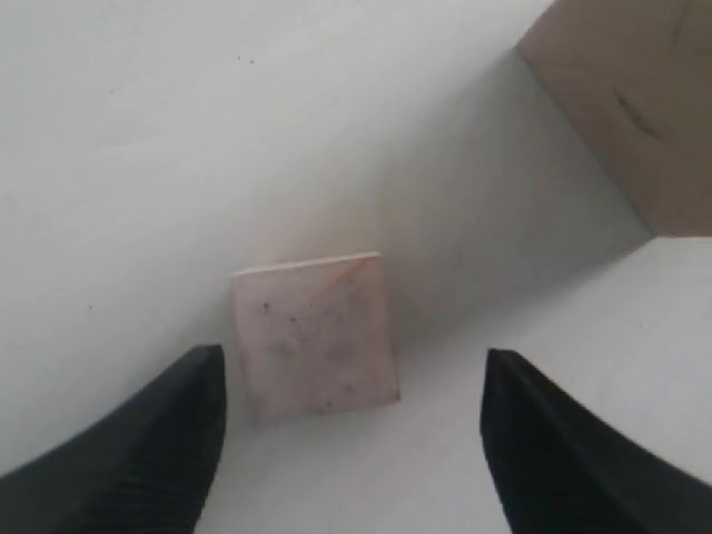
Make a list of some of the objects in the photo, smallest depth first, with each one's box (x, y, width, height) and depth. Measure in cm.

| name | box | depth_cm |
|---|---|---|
| brown cardboard box | [520, 0, 192, 236] | 14.1 |
| pink wooden block | [233, 253, 166, 169] | 14.2 |

